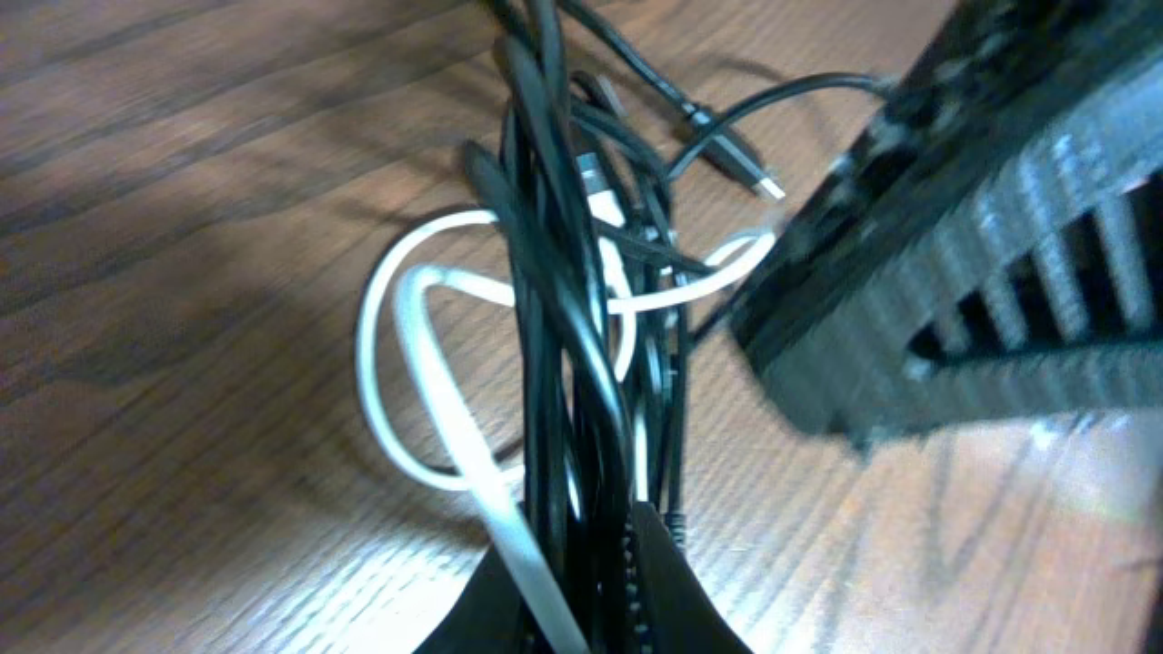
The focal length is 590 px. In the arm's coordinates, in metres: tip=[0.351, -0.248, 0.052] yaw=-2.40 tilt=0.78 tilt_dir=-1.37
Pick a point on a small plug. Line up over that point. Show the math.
Small plug: at (729, 153)
Spot straight below the gripper: (579, 536)
Gap right in the picture ≈ 0.081 m
Gap up in the picture ≈ 0.111 m
Picture right, in the arm's axes = (cos(yaw), sin(yaw)) = (cos(-2.40), sin(-2.40)) = (-0.737, -0.675)
Picture up, in the arm's axes = (-sin(yaw), cos(yaw)) = (0.675, -0.737)
Move = gap right × picture right + gap up × picture up = 0.081 × (-0.737, -0.675) + 0.111 × (0.675, -0.737) = (0.015, -0.136) m
New position = tip + move = (0.351, -0.248) + (0.015, -0.136) = (0.366, -0.384) m
Distance to move = √(0.015² + (-0.136)²) = 0.137 m
Lined up before the move (within 0.02 m)? 0.137 ≥ 0.02, so no
